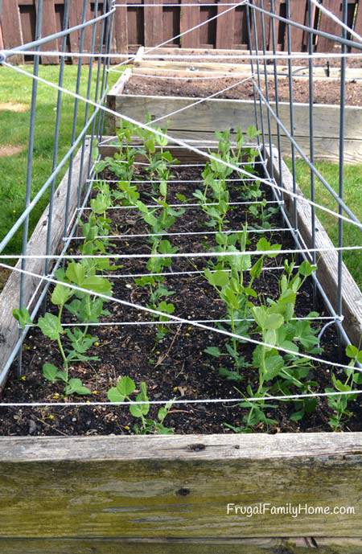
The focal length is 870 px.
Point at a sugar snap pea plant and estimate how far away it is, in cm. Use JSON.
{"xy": [236, 293], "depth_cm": 210.1}
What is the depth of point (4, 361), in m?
2.063
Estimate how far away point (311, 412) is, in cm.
199.9
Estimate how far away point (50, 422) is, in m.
1.968
